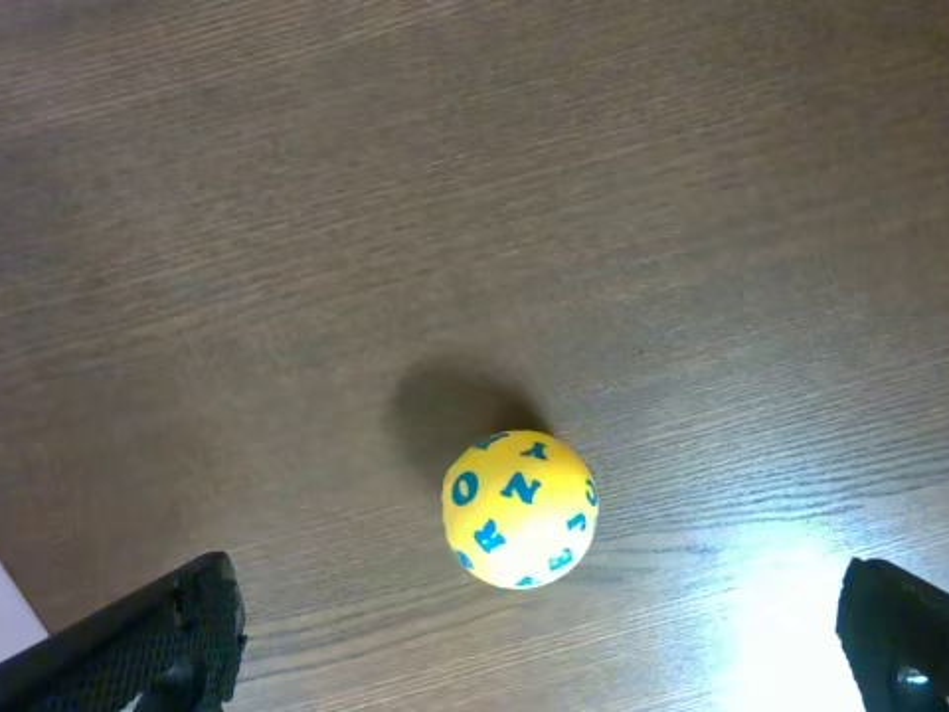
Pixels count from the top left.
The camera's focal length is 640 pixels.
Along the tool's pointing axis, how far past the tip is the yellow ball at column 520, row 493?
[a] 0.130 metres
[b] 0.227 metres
[a] 0.130 metres
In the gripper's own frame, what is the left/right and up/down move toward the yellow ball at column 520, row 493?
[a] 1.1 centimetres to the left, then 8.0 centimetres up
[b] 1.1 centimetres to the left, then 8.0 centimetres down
[b] 1.1 centimetres to the left, then 8.0 centimetres down
